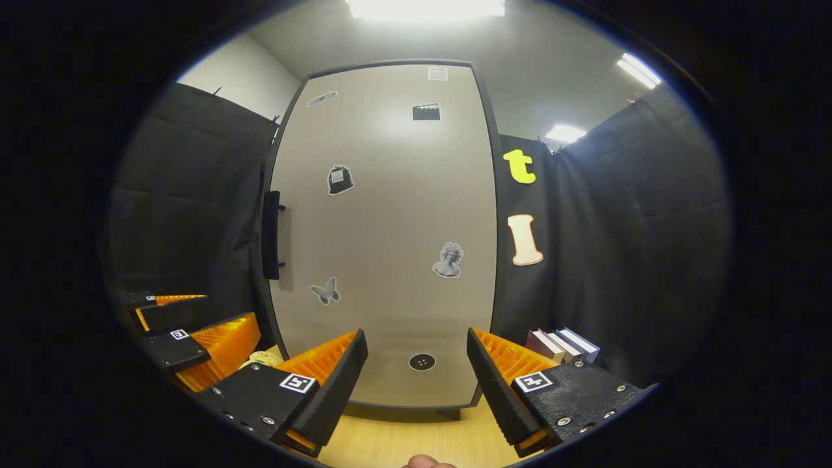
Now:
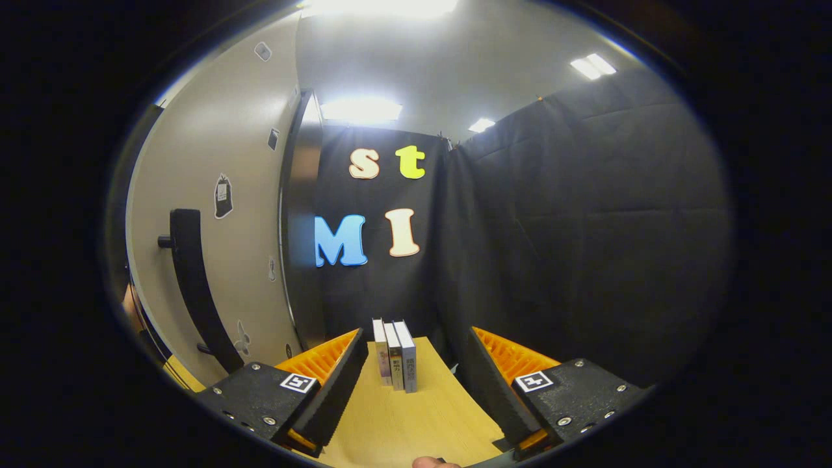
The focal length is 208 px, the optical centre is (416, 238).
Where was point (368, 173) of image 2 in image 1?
hidden
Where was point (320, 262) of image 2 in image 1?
hidden
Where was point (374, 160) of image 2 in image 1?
hidden
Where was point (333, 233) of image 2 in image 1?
hidden
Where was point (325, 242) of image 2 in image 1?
hidden
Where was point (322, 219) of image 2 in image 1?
hidden
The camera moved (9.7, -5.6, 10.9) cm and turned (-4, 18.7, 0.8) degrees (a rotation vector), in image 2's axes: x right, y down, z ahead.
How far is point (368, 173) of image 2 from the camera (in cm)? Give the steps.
Match in image 1: hidden, so can't triangulate
Depth ~ 112.7 cm
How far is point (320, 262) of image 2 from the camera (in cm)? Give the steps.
Match in image 1: hidden, so can't triangulate
Depth ~ 88.6 cm
